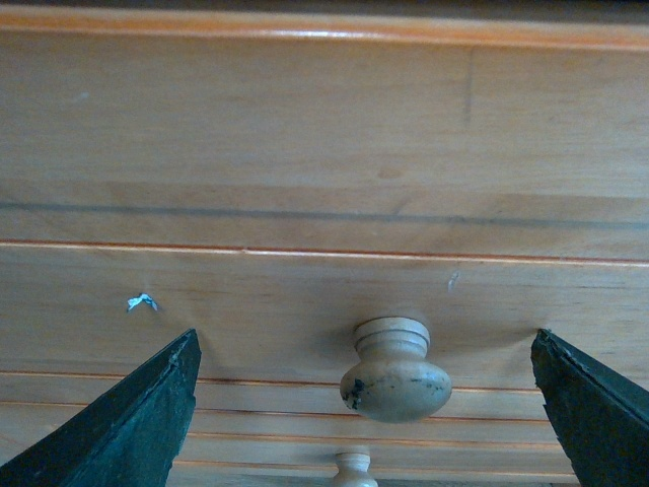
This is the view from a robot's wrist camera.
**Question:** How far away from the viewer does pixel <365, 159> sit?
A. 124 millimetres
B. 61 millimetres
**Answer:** B

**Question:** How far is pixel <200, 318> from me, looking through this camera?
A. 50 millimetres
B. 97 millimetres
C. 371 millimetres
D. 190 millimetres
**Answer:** B

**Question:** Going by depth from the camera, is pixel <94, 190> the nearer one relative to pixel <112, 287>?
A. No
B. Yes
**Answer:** B

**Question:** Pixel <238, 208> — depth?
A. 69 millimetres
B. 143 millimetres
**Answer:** A

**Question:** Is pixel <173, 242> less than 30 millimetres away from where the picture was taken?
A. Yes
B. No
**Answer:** B

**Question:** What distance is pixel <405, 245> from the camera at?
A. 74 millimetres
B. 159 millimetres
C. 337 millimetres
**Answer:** A

